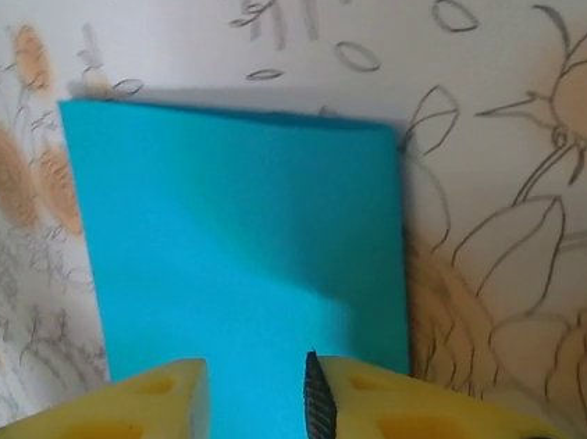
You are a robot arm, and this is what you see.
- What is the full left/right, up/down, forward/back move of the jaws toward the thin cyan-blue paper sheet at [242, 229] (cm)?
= left 0.3; up 1.7; forward 2.1
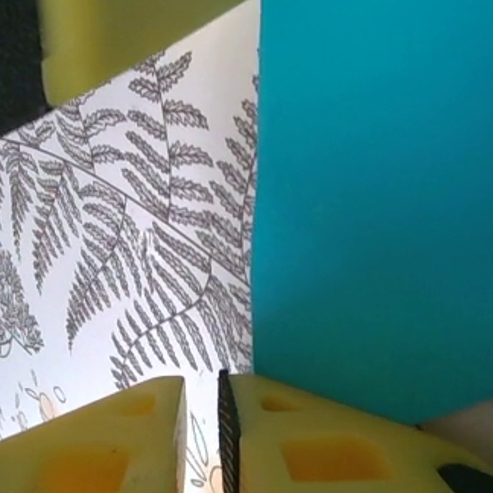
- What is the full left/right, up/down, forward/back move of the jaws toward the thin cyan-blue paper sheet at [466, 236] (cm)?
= right 2.8; up 3.8; back 1.3
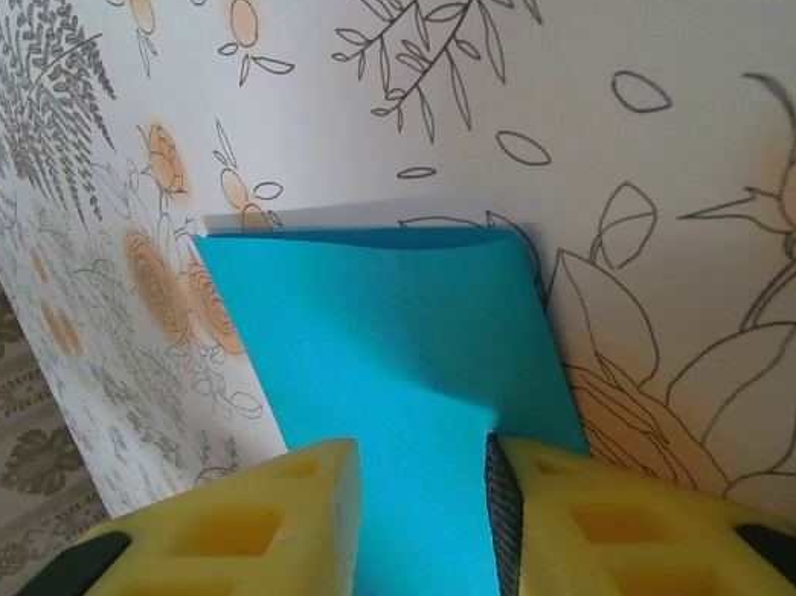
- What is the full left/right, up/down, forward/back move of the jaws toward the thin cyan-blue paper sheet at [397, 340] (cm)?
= left 0.5; up 1.4; forward 1.2
